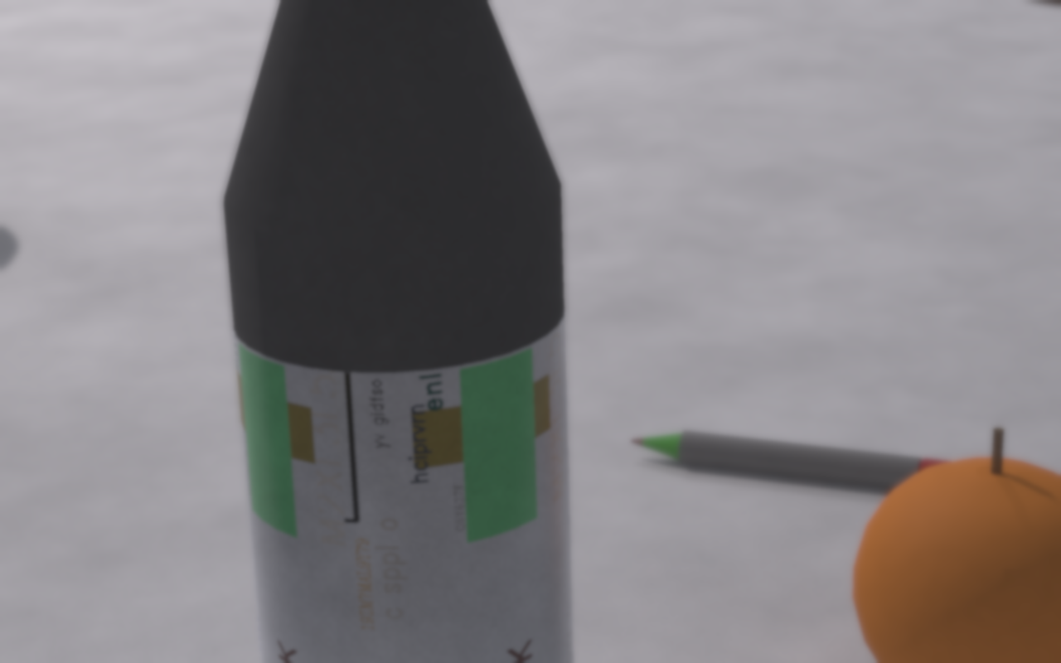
Q1. Verify: the pen at 788,458 has smaller depth from the camera than the point at 215,207. Return a boolean.
A1. true

Q2. From where this photo was taken, how far away is the point at 244,549, in centimetres? No need to be exact. Just the number.
A2. 54

Q3. Depth reading at the point at 393,280, in centimetres? No need to be exact. Just the number.
A3. 34

Q4. Quick one: depth of the point at 20,81, in centimetres? No need to be exact. Just the number.
A4. 107

